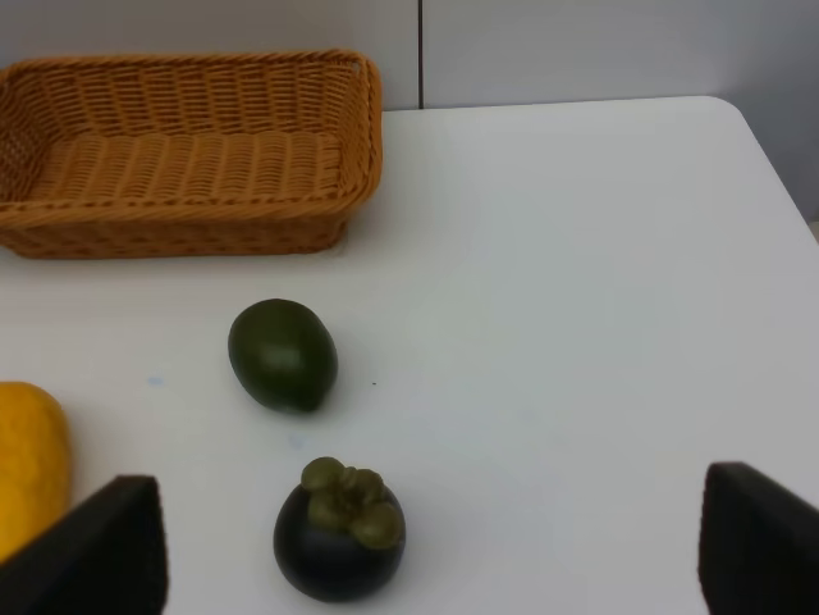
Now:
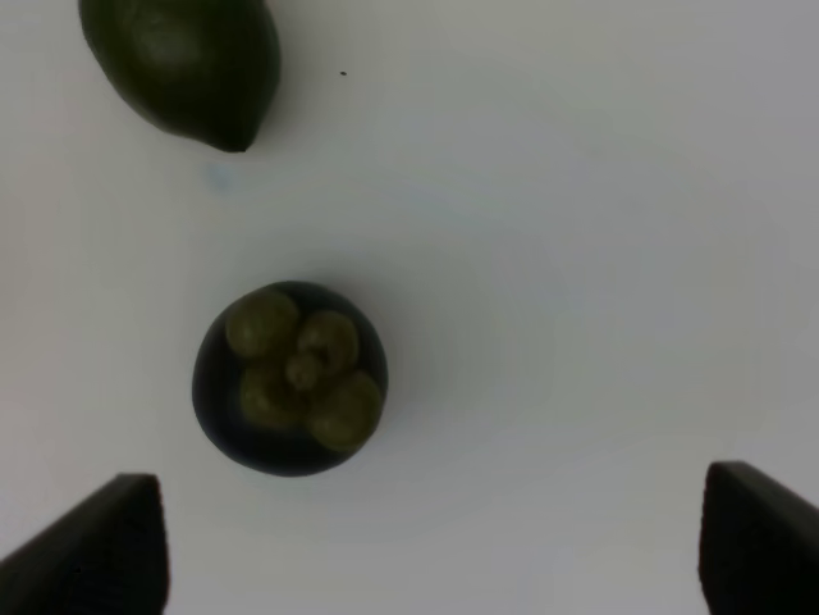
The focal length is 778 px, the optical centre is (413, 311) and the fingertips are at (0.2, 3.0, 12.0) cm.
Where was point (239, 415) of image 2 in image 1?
[305, 536]
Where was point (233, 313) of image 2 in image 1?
[306, 470]
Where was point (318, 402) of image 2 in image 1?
[358, 518]
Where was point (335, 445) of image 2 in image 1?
[371, 542]
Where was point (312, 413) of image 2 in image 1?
[354, 523]
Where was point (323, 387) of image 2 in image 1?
[361, 508]
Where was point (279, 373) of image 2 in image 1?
[333, 496]
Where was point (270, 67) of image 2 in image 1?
[332, 364]
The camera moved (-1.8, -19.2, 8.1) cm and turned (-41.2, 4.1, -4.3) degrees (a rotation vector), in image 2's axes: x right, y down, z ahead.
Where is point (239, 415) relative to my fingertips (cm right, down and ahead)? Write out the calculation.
Same point in image 1: (305, 536)
Lens distortion: small
Corrected for the turn = (305, 536) rotated by (41.2, -4.1, 4.3) degrees = (241, -66)
Disparity in y = -66 − 415 = -481 px
Pixels from centre = -66 − 311 = -377 px
Depth = (focal length × move down − pixels from centre × move ahead) ÷ disparity = (778 × (-19.2) − (-377) × 8.1) ÷ (-481) = (-14937.6 − (-3053.7)) ÷ (-481) = -11883.9 ÷ (-481) = 24.7 cm
Right of the camera = (x − centre x) × depth ÷ focal length = (239 − 413) × 24.7 ÷ 778 = -5.5 cm
Down from the camera = (y − centre y) × depth ÷ focal length = (415 − 311) × 24.7 ÷ 778 = 3.3 cm
Offset = (right, down, depth) − fingertips = (-5.5, 3.3, 24.7) − (0.2, 3.0, 12.0) = (-5.7, 0.3, 12.7) cm
Between the fingers? no
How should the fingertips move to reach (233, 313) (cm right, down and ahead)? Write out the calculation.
Same point in image 1: (306, 470)
Lens distortion: small
Corrected for the turn = (306, 470) rotated by (41.2, -4.1, 4.3) degrees = (238, -147)
Disparity in y = -147 − 313 = -460 px
Pixels from centre = -147 − 311 = -458 px
Depth = (focal length × move down − pixels from centre × move ahead) ÷ disparity = (778 × (-19.2) − (-458) × 8.1) ÷ (-460) = (-14937.6 − (-3709.8)) ÷ (-460) = -11227.8 ÷ (-460) = 24.4 cm
Right of the camera = (x − centre x) × depth ÷ focal length = (233 − 413) × 24.4 ÷ 778 = -5.6 cm
Down from the camera = (y − centre y) × depth ÷ focal length = (313 − 311) × 24.4 ÷ 778 = 0.1 cm
Offset = (right, down, depth) − fingertips = (-5.6, 0.1, 24.4) − (0.2, 3.0, 12.0) = (-5.8, -2.9, 12.4) cm
Between the fingers? no
